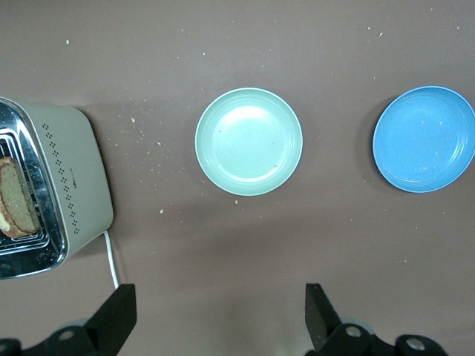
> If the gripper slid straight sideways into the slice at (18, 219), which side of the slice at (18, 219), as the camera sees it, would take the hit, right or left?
right
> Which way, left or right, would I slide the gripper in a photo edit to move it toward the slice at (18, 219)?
left
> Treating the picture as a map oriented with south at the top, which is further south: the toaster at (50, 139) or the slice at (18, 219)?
the toaster
